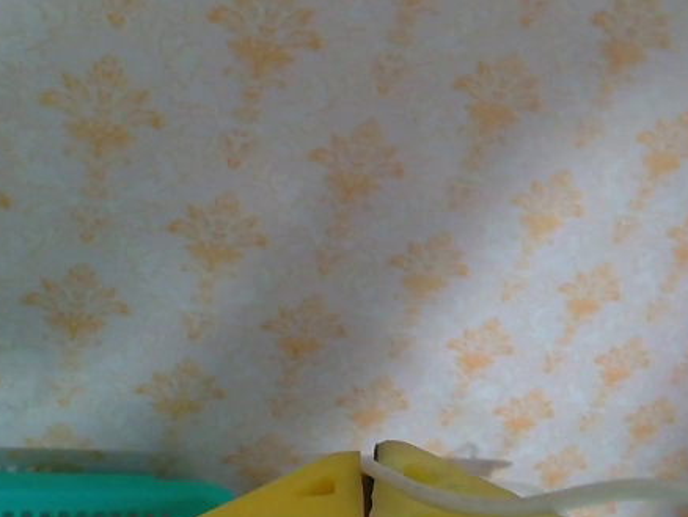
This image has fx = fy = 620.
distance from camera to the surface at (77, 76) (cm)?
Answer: Its depth is about 31.4 centimetres.
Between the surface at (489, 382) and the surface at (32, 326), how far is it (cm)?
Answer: Close to 33.2 centimetres.
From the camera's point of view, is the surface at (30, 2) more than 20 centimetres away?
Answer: Yes.
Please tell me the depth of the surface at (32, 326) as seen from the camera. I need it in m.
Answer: Depth: 0.379 metres.
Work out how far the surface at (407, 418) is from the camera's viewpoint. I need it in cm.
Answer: I'd estimate 49.4 centimetres.
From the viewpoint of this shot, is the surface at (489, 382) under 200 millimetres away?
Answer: No.
